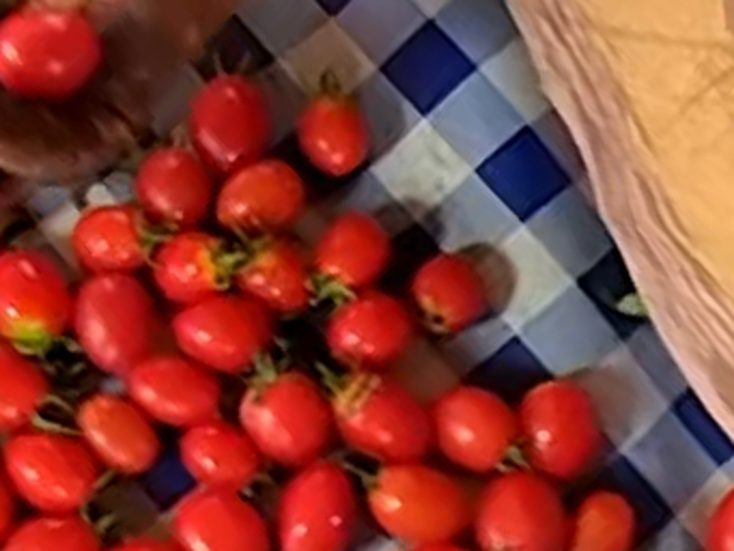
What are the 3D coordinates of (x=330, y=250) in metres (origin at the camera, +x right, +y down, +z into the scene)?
(-0.011, -0.008, 0.442)

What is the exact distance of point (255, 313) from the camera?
43.2 centimetres

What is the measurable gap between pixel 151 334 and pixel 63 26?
122mm

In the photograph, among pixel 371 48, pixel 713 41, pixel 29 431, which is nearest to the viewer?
pixel 713 41

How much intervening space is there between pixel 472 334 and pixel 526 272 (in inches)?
1.06

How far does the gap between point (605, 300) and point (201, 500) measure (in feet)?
0.48

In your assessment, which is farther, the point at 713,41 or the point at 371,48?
the point at 371,48

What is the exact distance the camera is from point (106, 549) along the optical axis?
1.327 feet

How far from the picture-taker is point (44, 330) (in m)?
0.42

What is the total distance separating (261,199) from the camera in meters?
0.44

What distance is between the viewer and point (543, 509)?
1.374ft

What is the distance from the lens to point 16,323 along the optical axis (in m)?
0.41

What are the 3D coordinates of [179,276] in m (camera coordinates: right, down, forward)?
(-0.057, 0.000, 0.431)

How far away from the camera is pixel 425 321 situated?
443mm

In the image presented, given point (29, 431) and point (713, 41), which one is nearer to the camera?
point (713, 41)

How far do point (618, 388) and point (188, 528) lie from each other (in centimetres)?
14.1

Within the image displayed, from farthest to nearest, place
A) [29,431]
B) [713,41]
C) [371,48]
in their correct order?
[371,48]
[29,431]
[713,41]

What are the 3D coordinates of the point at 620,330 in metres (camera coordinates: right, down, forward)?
(0.080, 0.017, 0.460)

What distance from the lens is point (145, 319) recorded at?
1.407ft

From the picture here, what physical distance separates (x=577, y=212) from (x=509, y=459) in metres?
0.09

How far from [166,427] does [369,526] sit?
0.218 ft

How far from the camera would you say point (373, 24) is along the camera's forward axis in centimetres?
48.3

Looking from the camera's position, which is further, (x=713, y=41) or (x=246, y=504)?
(x=246, y=504)
